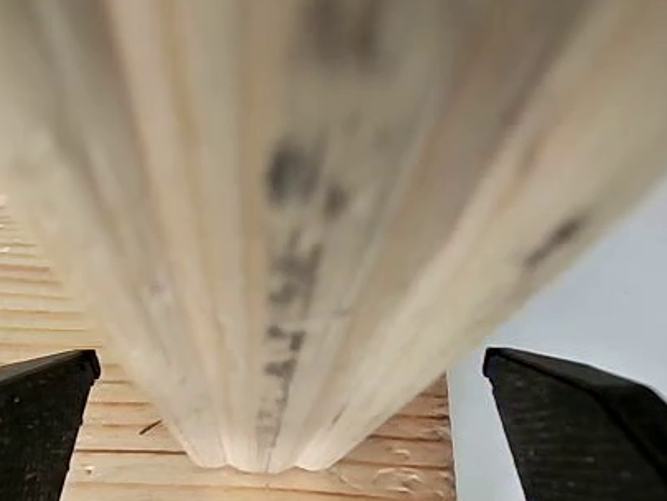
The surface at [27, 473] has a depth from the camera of 0.066 metres.
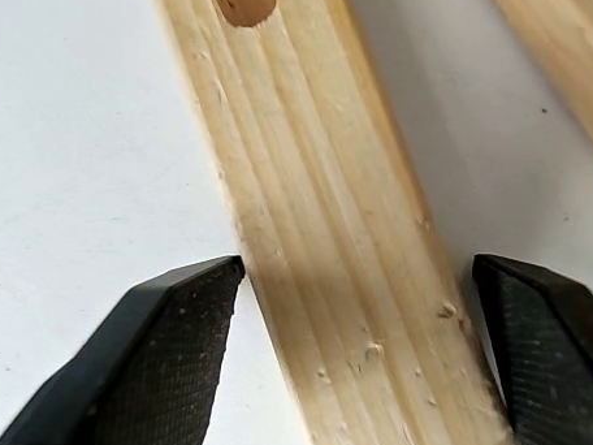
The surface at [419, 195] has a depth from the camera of 0.087 metres.
